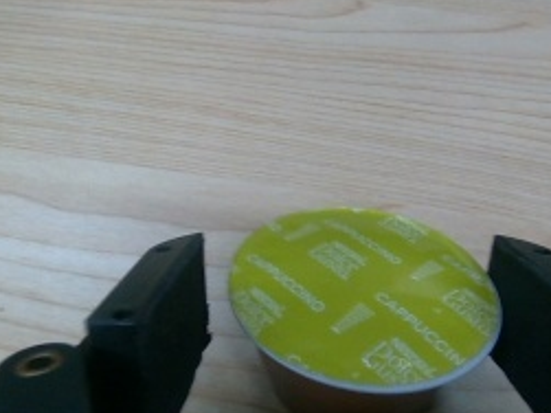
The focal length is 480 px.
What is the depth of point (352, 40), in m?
0.181
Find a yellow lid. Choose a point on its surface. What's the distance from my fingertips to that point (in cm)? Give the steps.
Where the fingertips would meet: at (335, 275), depth ≈ 11.2 cm
Yellow lid: at (365, 299), depth ≈ 7.9 cm
Ahead = object depth − fingertip depth = 7.9 − 11.2 = -3.3 cm
Right of the fingertips ≈ 0.2 cm
Down from the fingertips ≈ 0.2 cm
Straight-line distance = √(ahead² + right² + down²) = √((-3.3)² + 0.2² + 0.2²) = 3.3 cm
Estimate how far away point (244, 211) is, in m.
0.143
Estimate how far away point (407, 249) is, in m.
0.090
